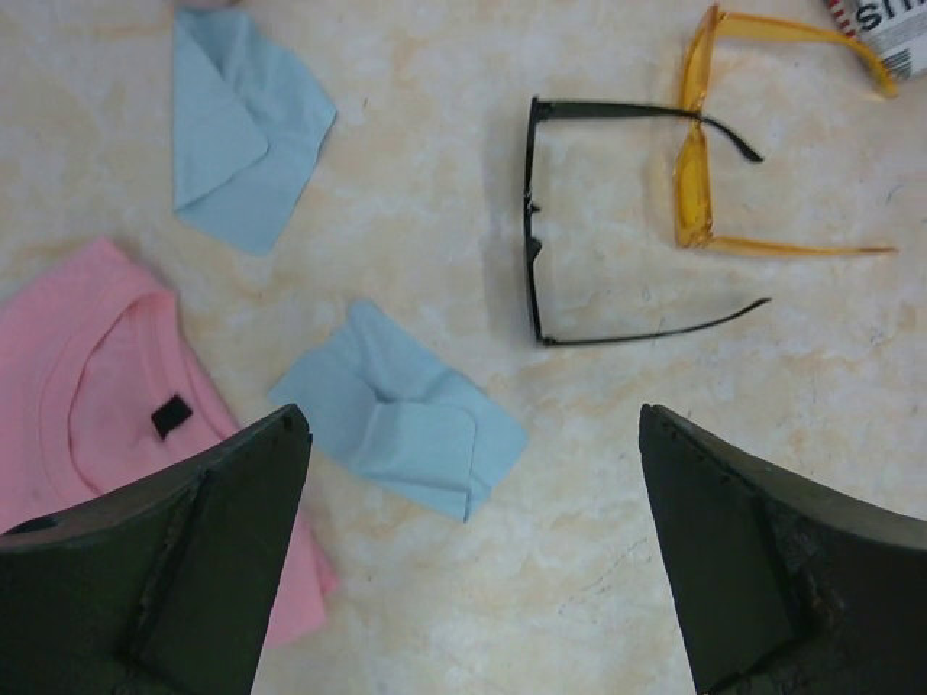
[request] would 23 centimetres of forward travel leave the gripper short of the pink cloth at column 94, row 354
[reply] no
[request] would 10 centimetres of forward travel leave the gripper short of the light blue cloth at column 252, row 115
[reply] yes
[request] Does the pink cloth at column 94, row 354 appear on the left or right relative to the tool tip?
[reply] left
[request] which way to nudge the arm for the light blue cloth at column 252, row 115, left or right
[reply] left
